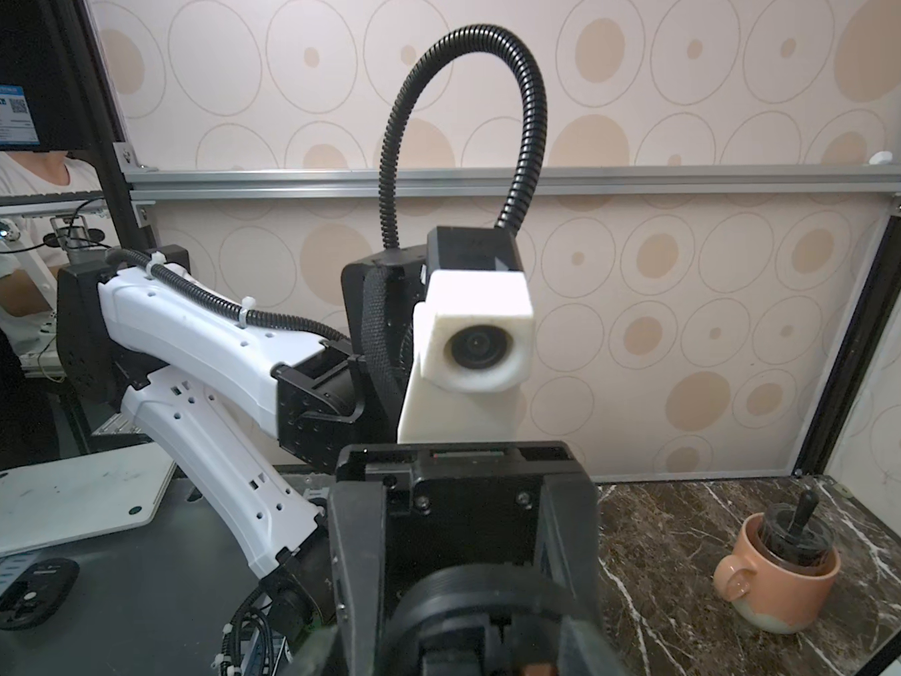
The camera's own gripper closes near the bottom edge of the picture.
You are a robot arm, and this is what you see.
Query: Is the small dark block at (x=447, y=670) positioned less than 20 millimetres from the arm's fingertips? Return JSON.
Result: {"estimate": true}
